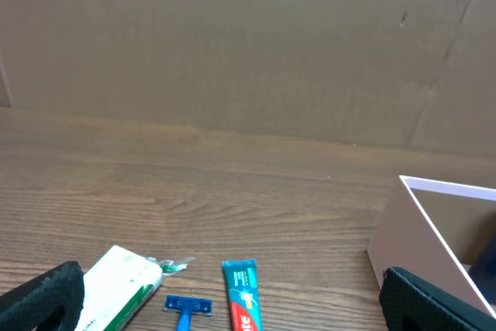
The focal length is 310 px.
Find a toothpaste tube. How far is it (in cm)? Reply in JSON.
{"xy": [239, 270], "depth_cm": 30.0}
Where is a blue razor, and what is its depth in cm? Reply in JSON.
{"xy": [191, 306], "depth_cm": 26.0}
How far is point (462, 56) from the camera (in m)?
0.539
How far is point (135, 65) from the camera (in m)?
0.550
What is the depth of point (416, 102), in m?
0.584
